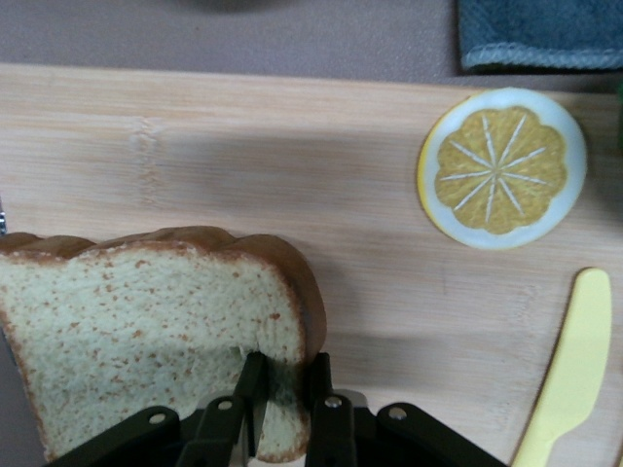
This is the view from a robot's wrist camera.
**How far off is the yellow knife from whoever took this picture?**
Around 16.1 centimeters.

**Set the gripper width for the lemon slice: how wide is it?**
Maybe 5.9 centimeters.

